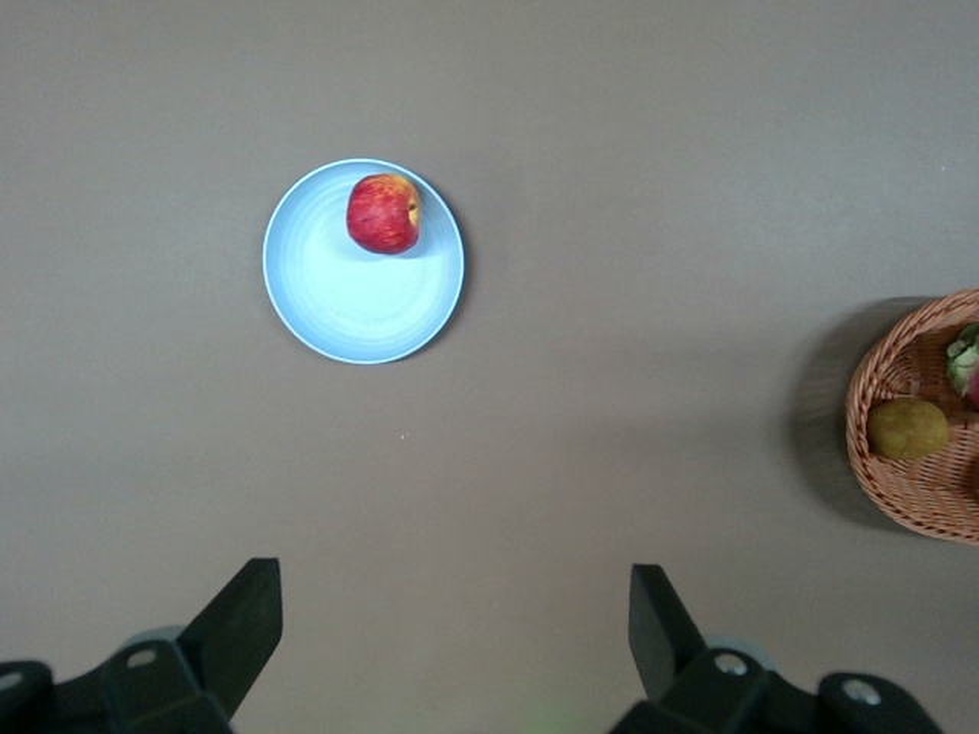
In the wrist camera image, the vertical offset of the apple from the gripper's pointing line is 18.2 cm up.
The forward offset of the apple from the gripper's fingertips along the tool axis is 39.4 cm.
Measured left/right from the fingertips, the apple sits 9.2 cm to the left.
